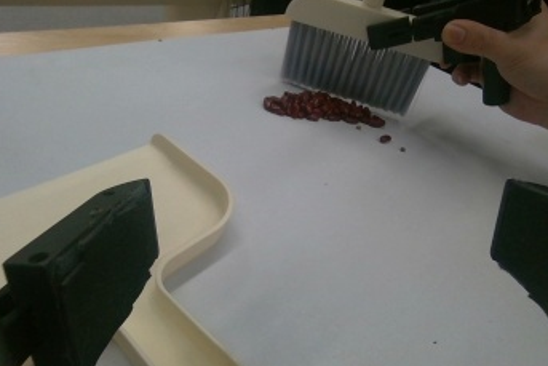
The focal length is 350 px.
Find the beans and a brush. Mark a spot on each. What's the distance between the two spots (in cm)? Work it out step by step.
Beans: pixel (320, 107), depth ~ 36.0 cm
Brush: pixel (353, 61), depth ~ 36.7 cm
Gap across the image ~ 6.2 cm
Depth gap = 36.7 - 36.0 = 0.7 cm
Total distance = sqrt(gap across the image**2 + depth gap**2) = sqrt(6.2**2 + 0.7**2) = 6.2 cm
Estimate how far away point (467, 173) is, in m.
0.346
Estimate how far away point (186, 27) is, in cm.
52.0
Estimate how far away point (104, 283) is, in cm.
6.7
